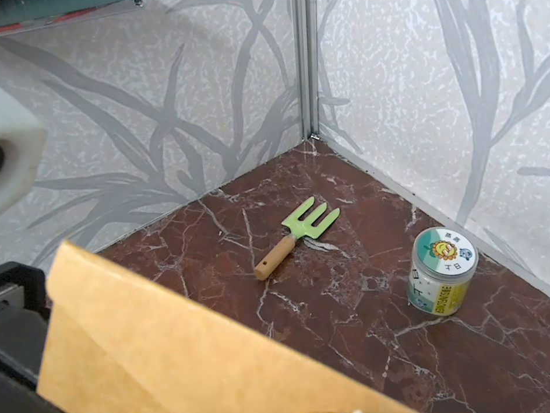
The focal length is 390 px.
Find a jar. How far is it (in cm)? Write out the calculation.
Position in the image: (446, 255)
Endpoints: (423, 310), (454, 231)
Apparent size = √((454 − 423)² + (310 − 231)²) = 85 px
Real size ≈ 11.0 cm
Depth = focal length × real size / apparent size = 390 × 11.0 / 85 = 50.5 cm
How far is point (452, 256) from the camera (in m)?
0.51
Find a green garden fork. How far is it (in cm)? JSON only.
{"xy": [302, 228], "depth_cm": 65.1}
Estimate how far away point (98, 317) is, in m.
0.11
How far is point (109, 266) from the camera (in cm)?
10.3
